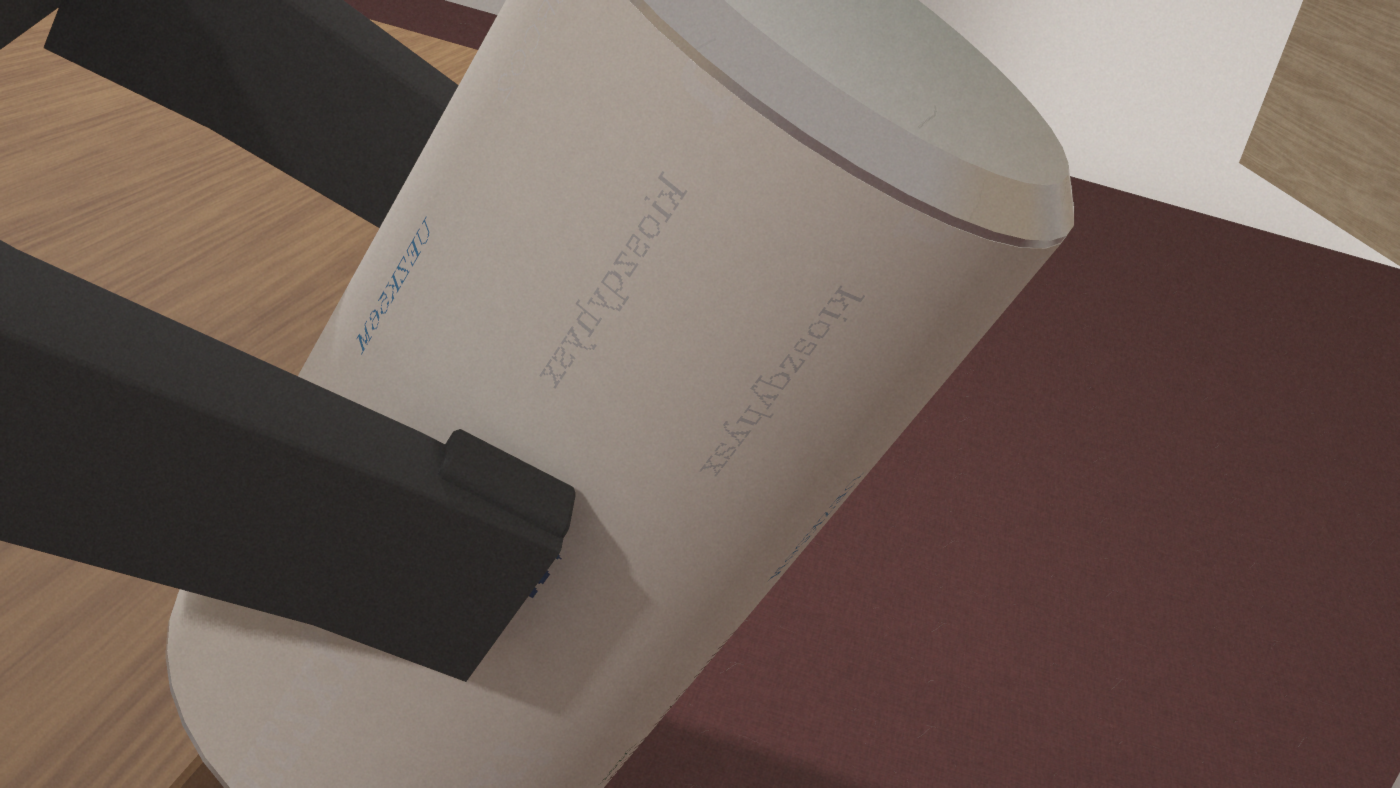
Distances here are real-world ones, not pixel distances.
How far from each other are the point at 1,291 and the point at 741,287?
0.217 ft

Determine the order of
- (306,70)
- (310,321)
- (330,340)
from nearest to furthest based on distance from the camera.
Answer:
1. (330,340)
2. (306,70)
3. (310,321)

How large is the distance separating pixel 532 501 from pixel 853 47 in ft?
0.185

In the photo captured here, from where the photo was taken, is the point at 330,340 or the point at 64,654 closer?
the point at 330,340

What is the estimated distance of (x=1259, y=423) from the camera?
9.401 ft

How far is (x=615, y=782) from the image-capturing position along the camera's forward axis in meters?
1.479

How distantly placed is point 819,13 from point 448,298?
49mm

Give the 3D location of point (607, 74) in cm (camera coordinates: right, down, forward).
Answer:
(-0.9, -3.0, 13.8)

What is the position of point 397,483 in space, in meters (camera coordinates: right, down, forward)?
(-0.029, 0.009, 0.139)

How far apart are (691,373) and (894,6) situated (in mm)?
58

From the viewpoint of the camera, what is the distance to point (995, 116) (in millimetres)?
160

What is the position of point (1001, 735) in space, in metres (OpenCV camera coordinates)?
(0.353, 0.400, 1.708)

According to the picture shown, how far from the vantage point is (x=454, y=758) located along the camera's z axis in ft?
0.573

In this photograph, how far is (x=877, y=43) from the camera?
6.10 inches

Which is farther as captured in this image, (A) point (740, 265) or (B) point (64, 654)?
(B) point (64, 654)

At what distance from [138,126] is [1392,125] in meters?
4.382

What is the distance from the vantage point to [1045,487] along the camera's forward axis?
236.3cm

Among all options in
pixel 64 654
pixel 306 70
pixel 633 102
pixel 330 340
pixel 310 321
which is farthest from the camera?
pixel 310 321

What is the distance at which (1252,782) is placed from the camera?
5.707 feet

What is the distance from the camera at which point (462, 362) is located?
0.153 meters

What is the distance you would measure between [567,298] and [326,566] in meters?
0.036

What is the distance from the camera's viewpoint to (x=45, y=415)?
0.129 metres

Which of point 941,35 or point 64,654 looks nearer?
point 941,35
